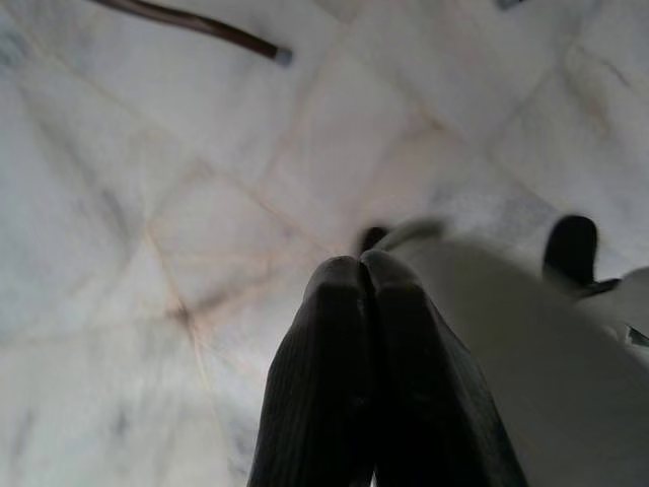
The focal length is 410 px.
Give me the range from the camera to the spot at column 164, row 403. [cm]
around 68.0 cm
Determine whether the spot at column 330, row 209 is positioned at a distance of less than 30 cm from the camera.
no
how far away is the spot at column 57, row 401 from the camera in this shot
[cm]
around 69.1 cm
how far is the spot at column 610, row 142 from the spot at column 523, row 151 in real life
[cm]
around 12.9 cm
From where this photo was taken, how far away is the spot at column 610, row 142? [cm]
around 62.1 cm
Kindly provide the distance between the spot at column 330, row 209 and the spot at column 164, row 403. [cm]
around 41.7 cm
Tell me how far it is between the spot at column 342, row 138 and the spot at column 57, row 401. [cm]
around 63.7 cm
